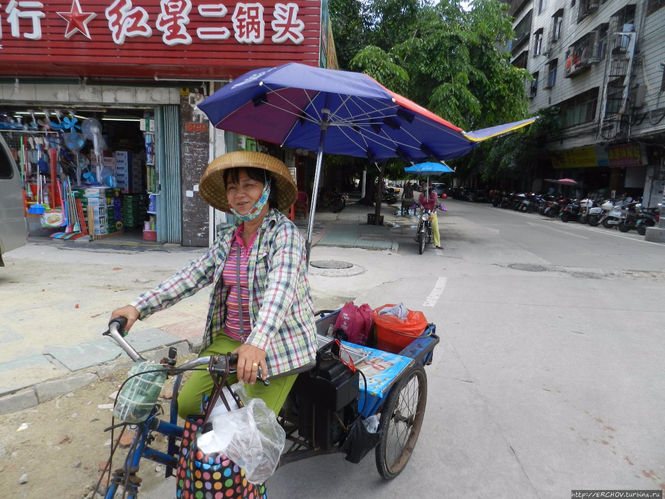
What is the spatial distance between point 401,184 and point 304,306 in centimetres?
6275

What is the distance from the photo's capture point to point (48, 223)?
9516 millimetres

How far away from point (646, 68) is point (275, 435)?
2390cm

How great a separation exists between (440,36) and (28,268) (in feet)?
37.0

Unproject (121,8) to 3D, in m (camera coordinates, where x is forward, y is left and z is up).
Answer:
(8.07, 3.97, 4.55)

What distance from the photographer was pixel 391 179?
28.5 m

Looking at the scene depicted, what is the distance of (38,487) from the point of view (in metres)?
2.45

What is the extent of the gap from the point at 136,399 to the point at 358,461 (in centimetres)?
128

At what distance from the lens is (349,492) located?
2.50 metres

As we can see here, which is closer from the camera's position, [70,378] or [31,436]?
[31,436]

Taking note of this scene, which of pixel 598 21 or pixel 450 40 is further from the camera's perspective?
pixel 598 21

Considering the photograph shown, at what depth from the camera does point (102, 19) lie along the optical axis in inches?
319

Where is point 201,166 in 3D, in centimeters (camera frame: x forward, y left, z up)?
(891, 273, 172)

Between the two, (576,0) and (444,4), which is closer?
(444,4)

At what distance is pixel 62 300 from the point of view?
5426 mm

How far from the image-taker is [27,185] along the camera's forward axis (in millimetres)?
9570

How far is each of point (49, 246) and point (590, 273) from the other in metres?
11.0

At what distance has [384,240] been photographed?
11.5 metres

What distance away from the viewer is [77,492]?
7.95 ft

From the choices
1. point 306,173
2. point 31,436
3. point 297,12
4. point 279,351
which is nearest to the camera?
point 279,351

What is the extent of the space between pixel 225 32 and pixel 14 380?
271 inches

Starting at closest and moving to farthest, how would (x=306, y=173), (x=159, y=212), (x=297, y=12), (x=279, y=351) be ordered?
(x=279, y=351) < (x=297, y=12) < (x=159, y=212) < (x=306, y=173)

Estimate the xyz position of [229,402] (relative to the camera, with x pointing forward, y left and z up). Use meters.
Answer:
(1.69, 0.41, -0.60)
